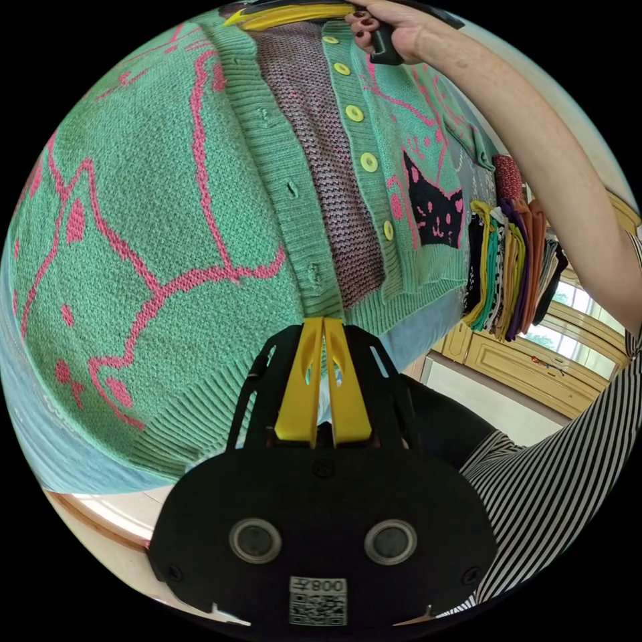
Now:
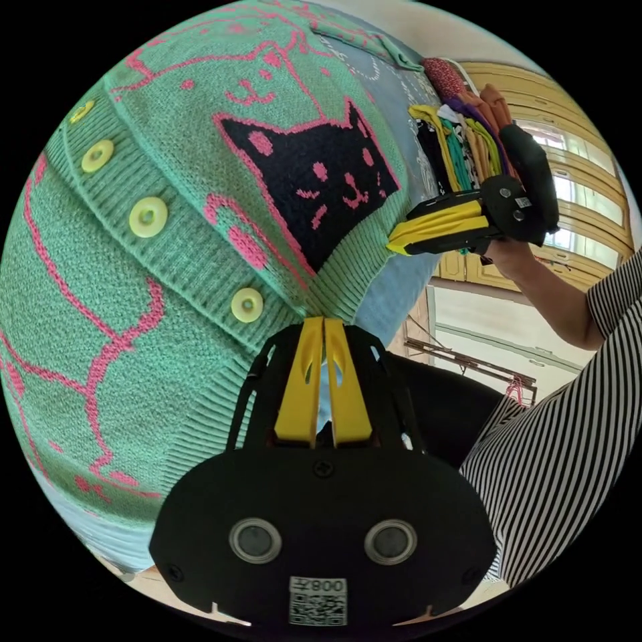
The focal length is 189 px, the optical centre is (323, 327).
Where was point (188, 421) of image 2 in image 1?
[234, 365]
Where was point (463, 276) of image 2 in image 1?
[462, 359]
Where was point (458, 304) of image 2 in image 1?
[449, 383]
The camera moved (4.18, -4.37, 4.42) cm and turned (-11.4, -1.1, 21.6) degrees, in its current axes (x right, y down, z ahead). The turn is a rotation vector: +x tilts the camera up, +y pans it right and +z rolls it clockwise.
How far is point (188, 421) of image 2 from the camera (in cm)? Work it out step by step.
In image 1: (234, 365)
Lens distortion: too large to triangulate
Depth ≈ 11.0 cm
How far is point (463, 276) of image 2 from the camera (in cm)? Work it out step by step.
In image 1: (462, 359)
Lens distortion: too large to triangulate
Depth ≈ 149.3 cm
